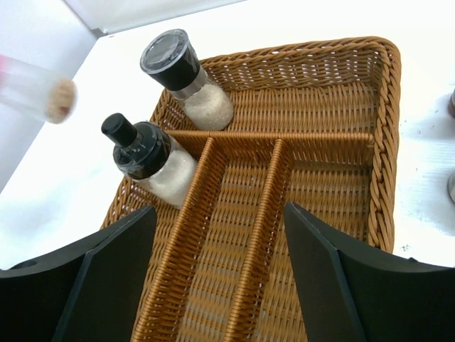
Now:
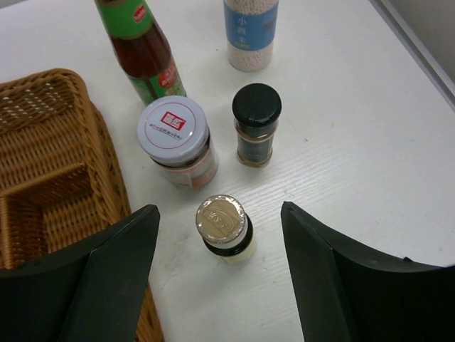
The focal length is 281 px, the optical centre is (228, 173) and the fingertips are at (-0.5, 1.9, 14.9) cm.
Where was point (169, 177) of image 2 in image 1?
out of view
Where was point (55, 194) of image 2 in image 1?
[318, 156]
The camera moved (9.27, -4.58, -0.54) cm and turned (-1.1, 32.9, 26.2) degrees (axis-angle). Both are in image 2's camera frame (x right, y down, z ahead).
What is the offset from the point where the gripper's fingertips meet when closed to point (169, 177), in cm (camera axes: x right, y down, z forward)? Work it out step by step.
In image 1: out of view, so can't triangulate
Estimated depth ≈ 28.3 cm
Right of the camera = (x - centre x) · depth / focal length = (169 - 228) · 28.3 / 281 = -5.9 cm
Down from the camera = (y - centre y) · depth / focal length = (177 - 173) · 28.3 / 281 = 0.4 cm
From the fingertips = (right, down, depth) - fingertips = (-5.9, 0.4, 28.3) - (-0.5, 1.9, 14.9) = (-5.4, -1.5, 13.4) cm
Would the fingertips close on that exact spot? no
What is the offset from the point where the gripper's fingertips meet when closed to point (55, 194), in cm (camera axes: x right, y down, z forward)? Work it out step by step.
In image 1: (318, 156)
Lens distortion: small
Without the rotation = (318, 156) rotated by (1.1, -32.9, -26.2) degrees = (139, 150)
Disparity in x = 139 - 55 = 84 px
Pixels from centre = 139 - 228 = -89 px
Depth = (focal length · move right - pixels from centre · move ahead) / disparity = (281 · 9.27 - (-89) · (-0.54)) / 84 = (2604.87 - 48.06) / 84 = 2556.81 / 84 = 30.4 cm
Right of the camera ≈ -19.1 cm
Down from the camera ≈ 2.3 cm
From the fingertips = (right, down, depth) - fingertips = (-19.1, 2.3, 30.4) - (-0.5, 1.9, 14.9) = (-18.6, 0.4, 15.5) cm
Would the fingertips close on that exact spot? no
